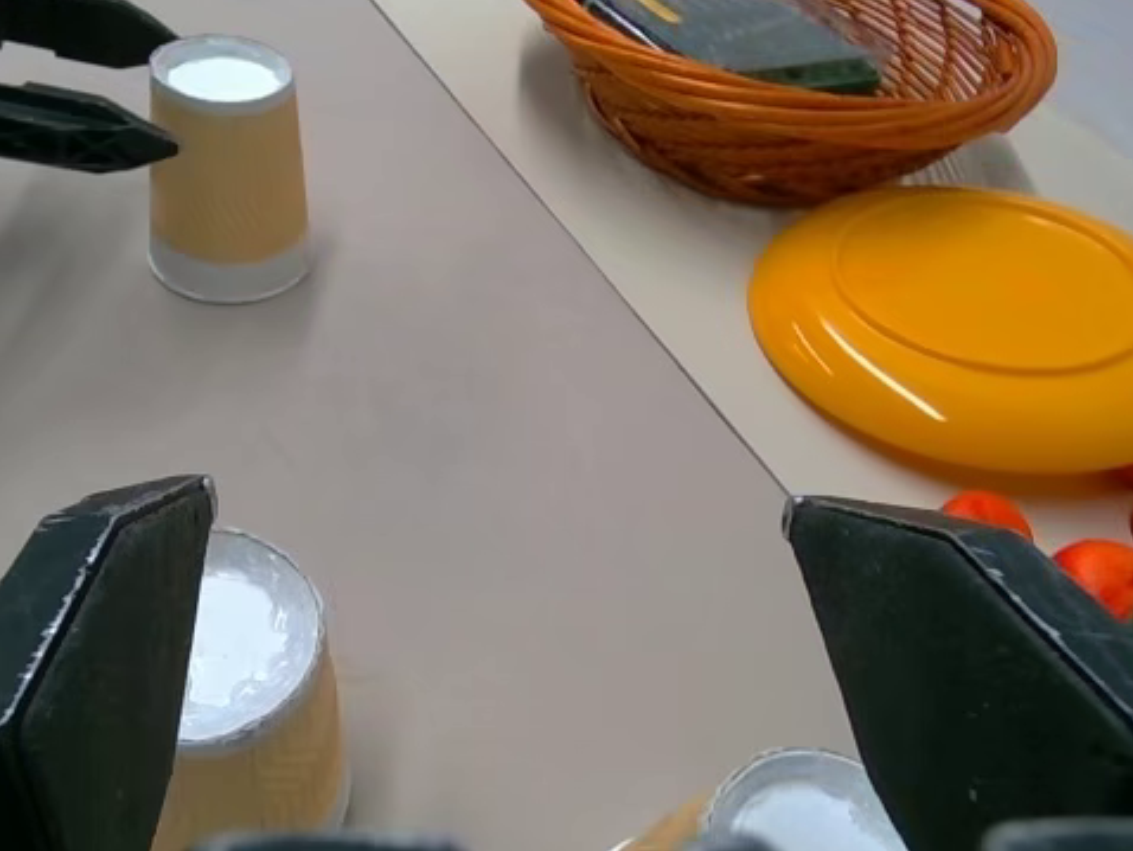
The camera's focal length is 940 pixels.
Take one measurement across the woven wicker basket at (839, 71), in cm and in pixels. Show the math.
Real size ≈ 24.7 cm
Edges: (530, 2), (1025, 113)
Size in pixels = √((1025 - 530)² + (113 - 2)²) = 507 px
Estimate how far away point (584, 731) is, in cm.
28.8
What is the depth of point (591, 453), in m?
0.367
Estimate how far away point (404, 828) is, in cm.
26.1
